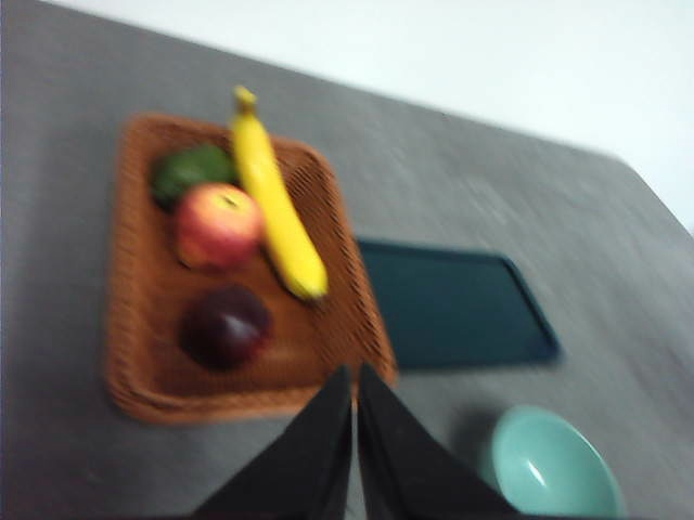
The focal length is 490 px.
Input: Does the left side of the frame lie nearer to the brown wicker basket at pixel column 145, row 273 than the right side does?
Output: yes
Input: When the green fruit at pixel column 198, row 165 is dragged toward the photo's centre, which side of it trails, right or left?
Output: left
